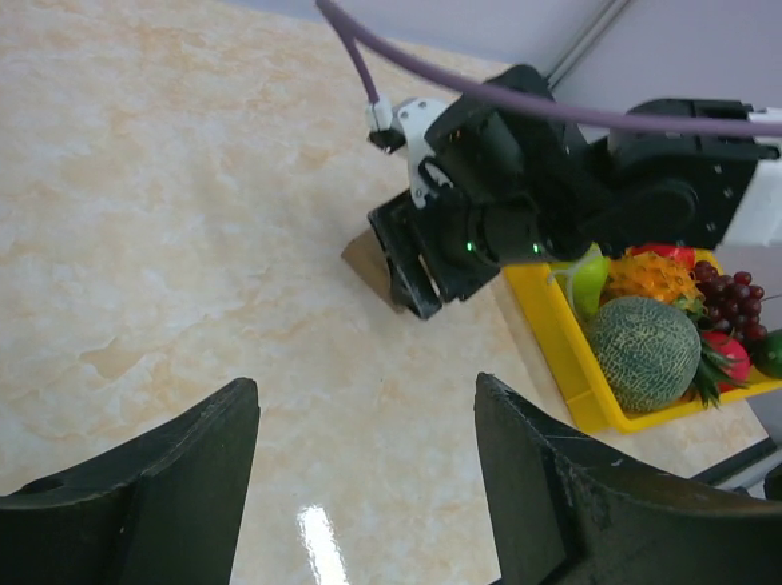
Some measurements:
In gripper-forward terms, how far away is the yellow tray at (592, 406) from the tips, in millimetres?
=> 192 millimetres.
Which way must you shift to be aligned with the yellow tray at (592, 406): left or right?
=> Right.
